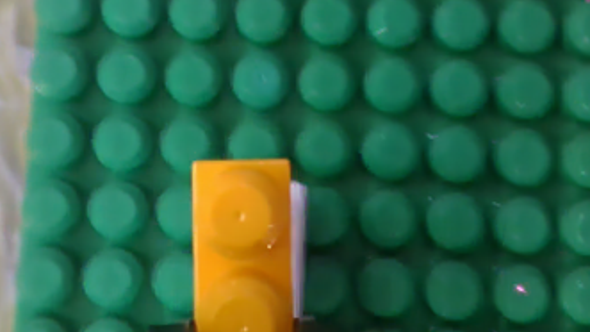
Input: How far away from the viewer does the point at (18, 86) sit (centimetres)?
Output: 42.5 centimetres
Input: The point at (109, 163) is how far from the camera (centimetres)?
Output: 37.0 centimetres
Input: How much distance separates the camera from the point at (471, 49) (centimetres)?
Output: 38.4 centimetres
